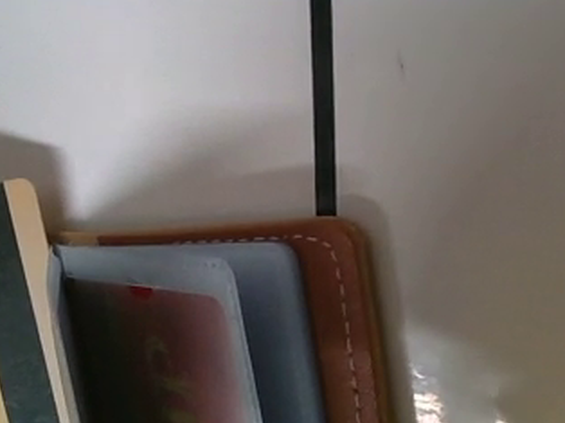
Tell me the distance from the camera to pixel <324, 146>. -> about 4.4 inches
Find the real distance, not the image one, between pixel <375, 103> and pixel <51, 324>. -> about 3.4 inches
Which one is more distant from the lens: pixel <38, 422> or pixel <229, 330>? -> pixel <38, 422>
